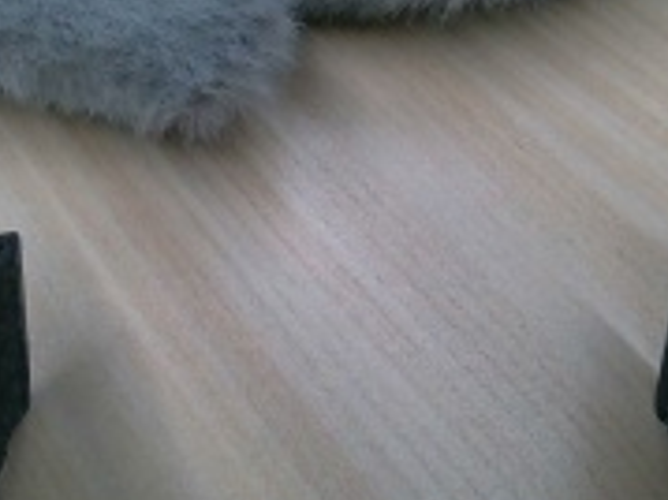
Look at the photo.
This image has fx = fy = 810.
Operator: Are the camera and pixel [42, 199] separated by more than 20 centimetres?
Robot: No
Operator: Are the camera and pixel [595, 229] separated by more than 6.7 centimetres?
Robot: Yes
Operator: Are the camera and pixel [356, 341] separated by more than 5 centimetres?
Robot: Yes
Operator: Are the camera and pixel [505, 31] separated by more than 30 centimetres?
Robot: No
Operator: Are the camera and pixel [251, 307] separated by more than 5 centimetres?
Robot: Yes
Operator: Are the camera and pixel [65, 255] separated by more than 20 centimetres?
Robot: No
